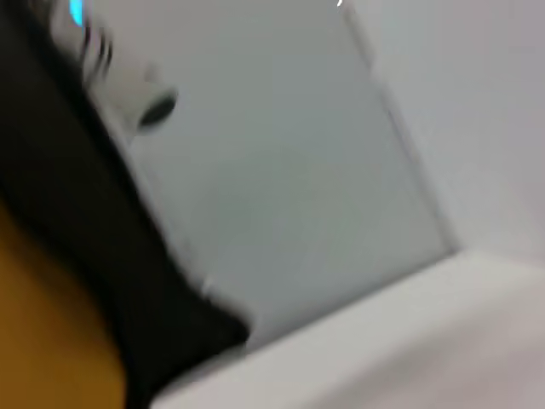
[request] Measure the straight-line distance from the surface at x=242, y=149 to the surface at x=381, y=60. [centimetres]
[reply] 24.7 cm.
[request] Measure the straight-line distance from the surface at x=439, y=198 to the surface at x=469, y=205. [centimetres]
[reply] 6.1 cm.
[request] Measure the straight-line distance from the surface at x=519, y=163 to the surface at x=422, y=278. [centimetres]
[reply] 27.1 cm.
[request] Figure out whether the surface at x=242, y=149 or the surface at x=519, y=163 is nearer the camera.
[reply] The surface at x=519, y=163.
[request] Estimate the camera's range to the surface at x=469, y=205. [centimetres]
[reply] 79.1 cm.
